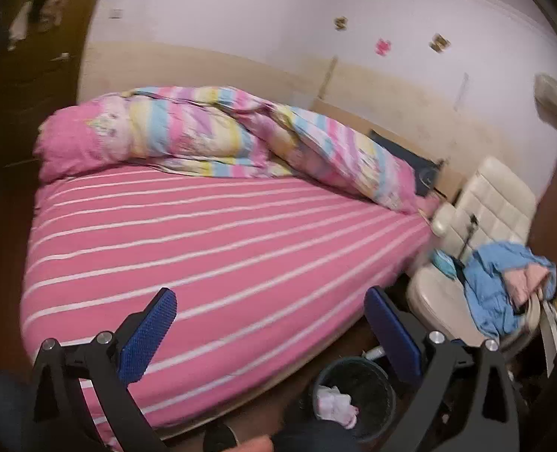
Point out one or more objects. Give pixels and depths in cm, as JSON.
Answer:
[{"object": "cream office chair", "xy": [441, 298], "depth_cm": 62.1}, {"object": "rolled pastel duvet", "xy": [234, 134], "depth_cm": 79.8}, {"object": "dark round trash bin", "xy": [361, 385], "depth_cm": 57.5}, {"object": "pink striped sheet", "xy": [211, 250], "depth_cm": 48.6}]

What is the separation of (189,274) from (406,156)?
5.159 feet

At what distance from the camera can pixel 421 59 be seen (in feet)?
3.976

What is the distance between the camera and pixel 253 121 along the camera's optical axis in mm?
811

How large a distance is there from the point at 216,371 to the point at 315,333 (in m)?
0.240

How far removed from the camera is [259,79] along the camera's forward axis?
1.864m

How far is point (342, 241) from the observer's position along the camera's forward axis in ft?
2.233

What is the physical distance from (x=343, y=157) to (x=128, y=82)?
5.181 ft

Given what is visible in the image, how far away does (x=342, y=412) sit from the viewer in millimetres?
522

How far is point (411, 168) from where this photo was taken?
1.284 metres

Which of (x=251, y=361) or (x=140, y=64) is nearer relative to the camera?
(x=251, y=361)

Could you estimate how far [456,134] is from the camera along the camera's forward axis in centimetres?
120.8

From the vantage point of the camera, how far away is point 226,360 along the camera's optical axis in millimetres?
330

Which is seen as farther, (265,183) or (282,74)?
(282,74)

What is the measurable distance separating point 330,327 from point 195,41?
2.004m

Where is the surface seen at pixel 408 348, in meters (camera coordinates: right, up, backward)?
(0.050, -0.047, -0.068)

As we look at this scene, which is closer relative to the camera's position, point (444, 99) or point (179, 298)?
point (179, 298)

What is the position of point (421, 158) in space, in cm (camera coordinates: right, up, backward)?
(102.3, 47.3, -135.6)
